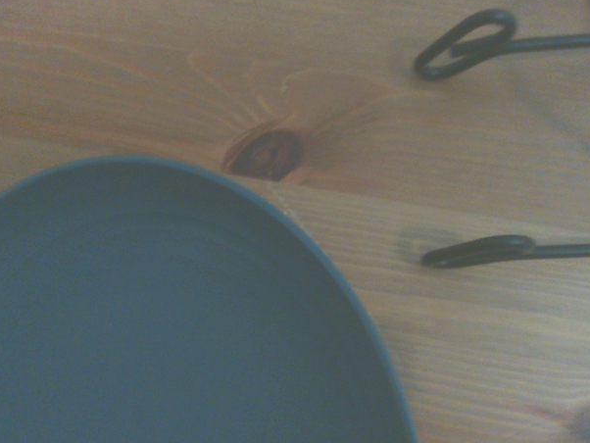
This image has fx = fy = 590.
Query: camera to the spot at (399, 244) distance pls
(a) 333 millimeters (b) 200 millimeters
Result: (b)
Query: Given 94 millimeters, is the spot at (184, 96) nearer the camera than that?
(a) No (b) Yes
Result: (a)
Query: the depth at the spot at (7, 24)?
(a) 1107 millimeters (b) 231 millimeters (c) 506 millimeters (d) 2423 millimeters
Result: (b)
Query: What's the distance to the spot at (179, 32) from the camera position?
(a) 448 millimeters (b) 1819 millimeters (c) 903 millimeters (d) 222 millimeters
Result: (d)
